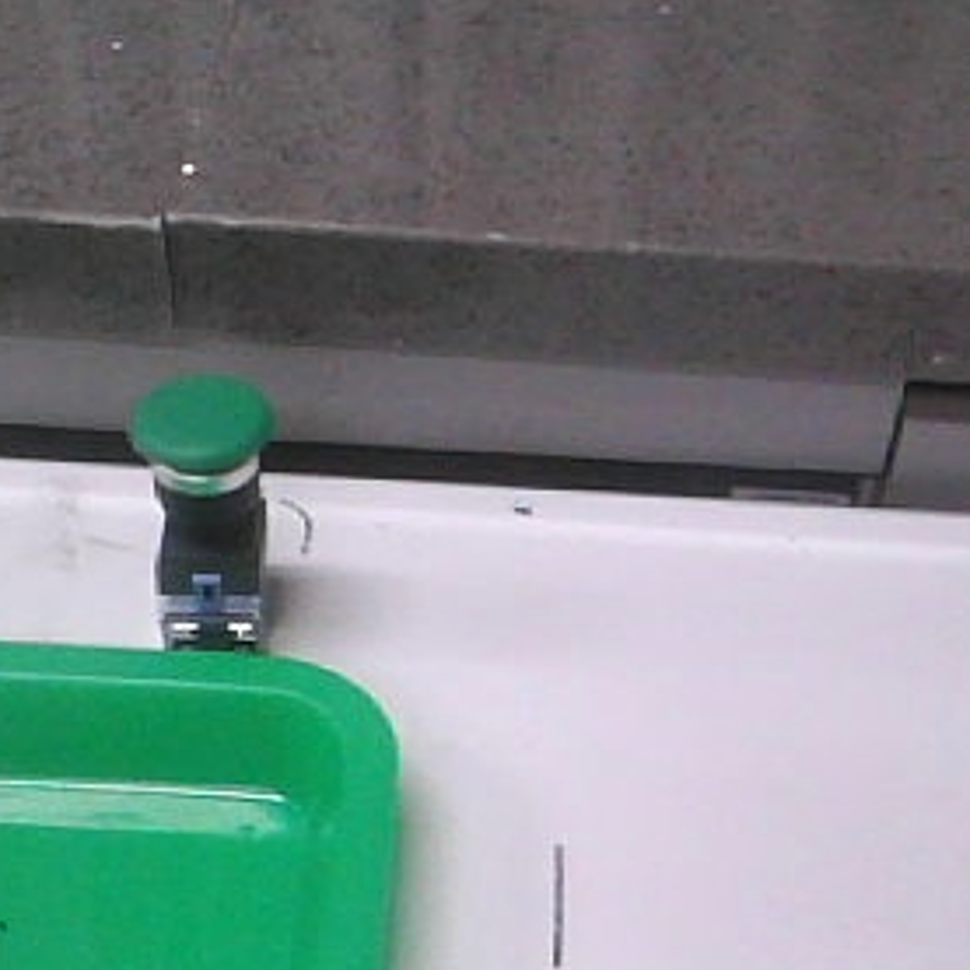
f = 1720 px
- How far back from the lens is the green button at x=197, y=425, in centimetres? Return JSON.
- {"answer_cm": 45.5}
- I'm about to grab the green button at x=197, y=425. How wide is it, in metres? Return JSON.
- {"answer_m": 0.037}
